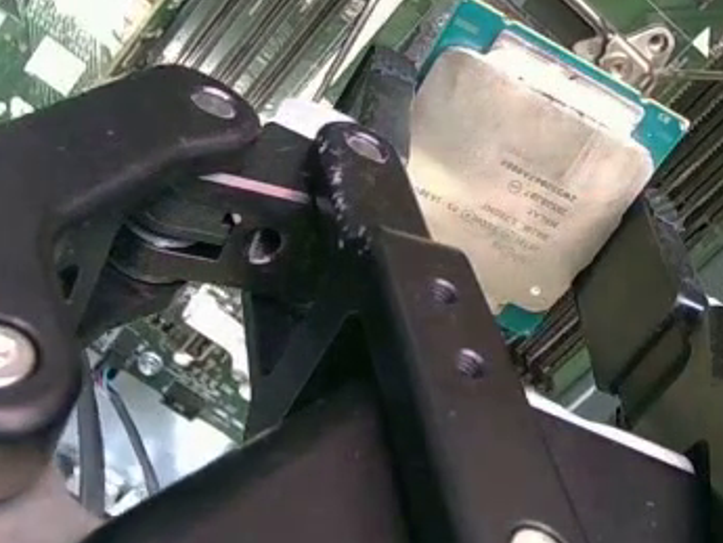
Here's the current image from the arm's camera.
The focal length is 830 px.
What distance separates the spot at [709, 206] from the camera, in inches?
Roughly 9.5in from the viewpoint.

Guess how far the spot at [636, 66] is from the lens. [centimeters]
22.2cm or so.

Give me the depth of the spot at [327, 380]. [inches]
I'd say 3.8in.

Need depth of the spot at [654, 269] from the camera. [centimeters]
Looks like 13.3cm.

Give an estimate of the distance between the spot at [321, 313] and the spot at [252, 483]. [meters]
It's about 0.033m.

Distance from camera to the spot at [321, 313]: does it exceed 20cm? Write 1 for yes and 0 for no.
0

